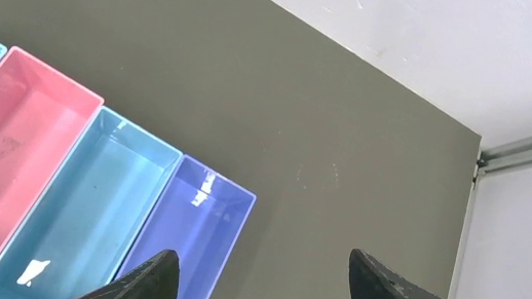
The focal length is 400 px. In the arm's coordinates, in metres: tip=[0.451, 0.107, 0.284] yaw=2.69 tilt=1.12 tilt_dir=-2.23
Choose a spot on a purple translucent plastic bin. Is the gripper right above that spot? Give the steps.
Purple translucent plastic bin: at (196, 220)
Spot straight below the gripper: (157, 274)
Offset right in the picture ≈ 0.035 m
Offset up in the picture ≈ 0.054 m
Picture right, in the arm's axes = (cos(yaw), sin(yaw)) = (cos(2.69), sin(2.69)) = (-0.900, 0.436)
Picture up, in the arm's axes = (-sin(yaw), cos(yaw)) = (-0.436, -0.900)
Move = offset right × picture right + offset up × picture up = 0.035 × (-0.900, 0.436) + 0.054 × (-0.436, -0.900) = (-0.055, -0.033) m
New position = tip + move = (0.451, 0.107) + (-0.055, -0.033) = (0.396, 0.074) m
Length of the move = √((-0.055)² + (-0.033)²) = 0.064 m
Lined up (within 0.02 m)? 0.064 ≥ 0.02, so no
